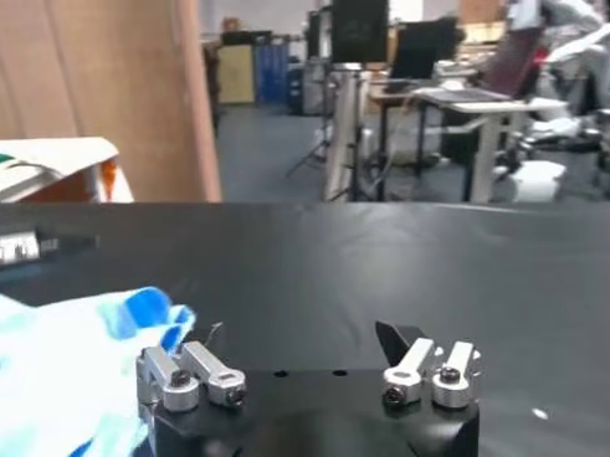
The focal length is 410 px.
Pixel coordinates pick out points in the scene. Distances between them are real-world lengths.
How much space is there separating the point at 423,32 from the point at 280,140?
191.4 centimetres

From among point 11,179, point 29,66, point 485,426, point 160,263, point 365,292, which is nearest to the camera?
point 485,426

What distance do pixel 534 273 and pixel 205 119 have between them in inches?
52.88

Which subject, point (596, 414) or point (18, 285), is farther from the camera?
point (18, 285)

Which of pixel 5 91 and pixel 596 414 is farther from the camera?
pixel 5 91

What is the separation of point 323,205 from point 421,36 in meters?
3.372

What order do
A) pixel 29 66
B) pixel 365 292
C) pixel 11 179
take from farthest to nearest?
pixel 29 66
pixel 11 179
pixel 365 292

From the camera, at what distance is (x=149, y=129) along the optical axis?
1894 millimetres

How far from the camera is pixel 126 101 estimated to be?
5.921ft

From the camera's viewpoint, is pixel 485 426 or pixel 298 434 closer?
pixel 298 434

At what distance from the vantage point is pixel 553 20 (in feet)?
7.777

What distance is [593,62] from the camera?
170.8 cm

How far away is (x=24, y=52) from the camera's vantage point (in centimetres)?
174.6

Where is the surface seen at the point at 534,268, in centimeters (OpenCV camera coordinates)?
(24.6, 4.4, 45.0)

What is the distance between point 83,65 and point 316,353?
1829 millimetres

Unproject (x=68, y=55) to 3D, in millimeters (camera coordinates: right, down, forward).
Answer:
(-984, -721, 1646)

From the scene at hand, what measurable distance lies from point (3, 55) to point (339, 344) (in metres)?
2.276

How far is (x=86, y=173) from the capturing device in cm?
121.2

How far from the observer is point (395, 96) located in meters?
2.128

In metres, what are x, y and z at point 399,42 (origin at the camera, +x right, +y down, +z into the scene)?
(0.764, -1.513, 3.393)

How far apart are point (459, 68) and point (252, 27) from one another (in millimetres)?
4320

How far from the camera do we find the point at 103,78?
1734mm

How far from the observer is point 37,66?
68.46 inches
